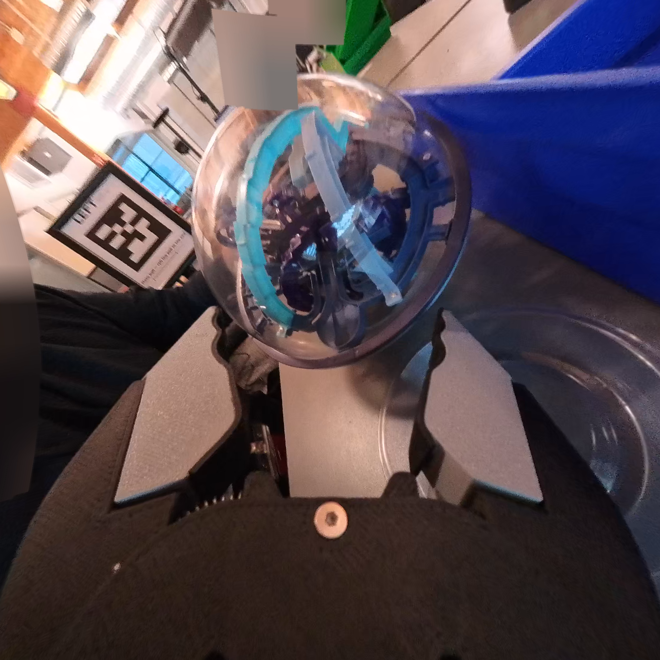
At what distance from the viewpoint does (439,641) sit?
3.8 cm

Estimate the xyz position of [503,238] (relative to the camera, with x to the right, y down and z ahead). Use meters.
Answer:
(0.118, -0.062, 0.188)

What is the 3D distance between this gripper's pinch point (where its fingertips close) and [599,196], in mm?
114

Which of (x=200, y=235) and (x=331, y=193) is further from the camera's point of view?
(x=200, y=235)

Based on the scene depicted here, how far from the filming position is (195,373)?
0.088 m

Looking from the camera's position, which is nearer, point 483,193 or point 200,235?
point 200,235

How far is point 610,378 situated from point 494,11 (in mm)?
642

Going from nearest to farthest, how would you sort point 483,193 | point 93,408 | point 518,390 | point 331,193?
point 518,390, point 331,193, point 483,193, point 93,408

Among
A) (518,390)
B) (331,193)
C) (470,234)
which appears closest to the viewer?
(518,390)

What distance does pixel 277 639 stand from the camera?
0.038 metres

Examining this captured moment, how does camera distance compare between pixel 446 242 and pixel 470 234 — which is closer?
pixel 446 242

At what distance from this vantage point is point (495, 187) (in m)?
0.160

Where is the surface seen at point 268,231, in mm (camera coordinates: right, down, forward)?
(-26, -41, 116)

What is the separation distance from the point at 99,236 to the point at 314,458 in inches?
35.04

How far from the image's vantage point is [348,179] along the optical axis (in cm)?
11.2

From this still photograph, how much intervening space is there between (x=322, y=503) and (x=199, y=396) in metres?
0.047

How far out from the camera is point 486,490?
0.059 m

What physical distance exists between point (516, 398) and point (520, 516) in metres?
0.035

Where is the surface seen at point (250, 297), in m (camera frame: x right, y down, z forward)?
(-0.035, -0.014, 0.122)

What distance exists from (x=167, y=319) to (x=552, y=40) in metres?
0.531

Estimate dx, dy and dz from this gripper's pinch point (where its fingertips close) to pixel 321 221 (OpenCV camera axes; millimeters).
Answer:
(-3, -30, -41)

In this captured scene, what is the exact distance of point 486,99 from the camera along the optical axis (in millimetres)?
104

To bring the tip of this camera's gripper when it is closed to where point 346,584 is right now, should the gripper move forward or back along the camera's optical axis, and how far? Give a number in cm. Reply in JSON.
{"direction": "back", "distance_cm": 11.0}

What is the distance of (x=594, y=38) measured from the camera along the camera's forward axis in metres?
0.198

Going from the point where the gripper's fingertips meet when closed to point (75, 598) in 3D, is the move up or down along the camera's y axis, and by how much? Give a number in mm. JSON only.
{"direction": "down", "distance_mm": 56}

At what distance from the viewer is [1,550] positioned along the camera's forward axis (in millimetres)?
201
